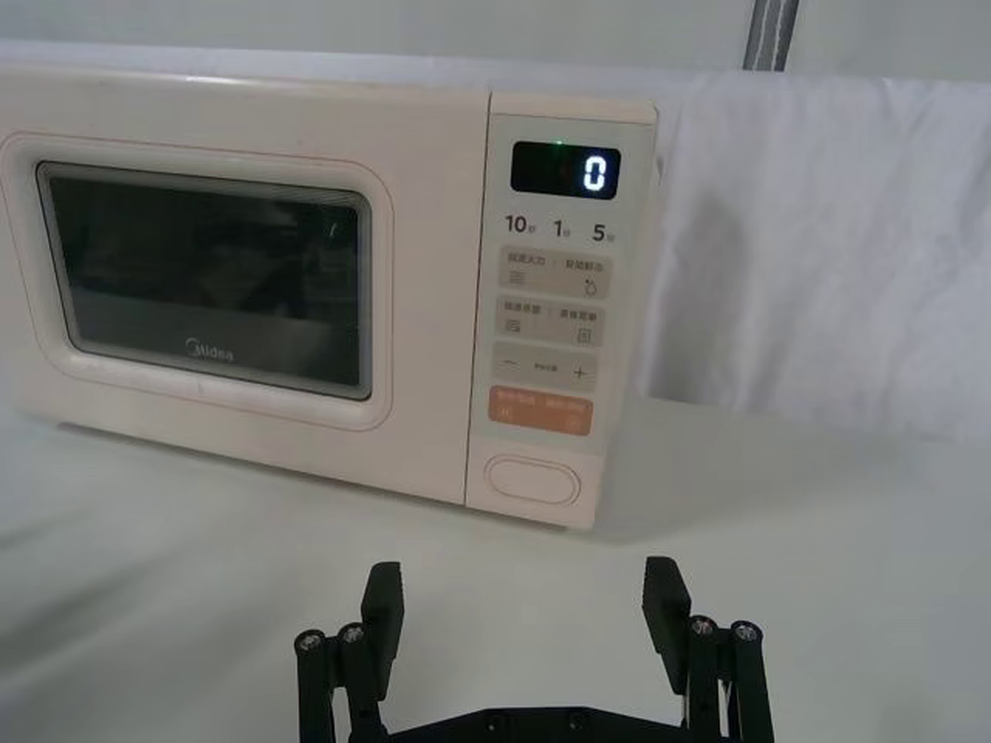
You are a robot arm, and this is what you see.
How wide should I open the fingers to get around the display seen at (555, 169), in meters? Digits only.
0.024
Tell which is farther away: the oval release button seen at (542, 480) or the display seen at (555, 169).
oval release button
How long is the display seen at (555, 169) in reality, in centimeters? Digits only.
5.2
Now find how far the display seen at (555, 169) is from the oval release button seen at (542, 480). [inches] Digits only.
7.0
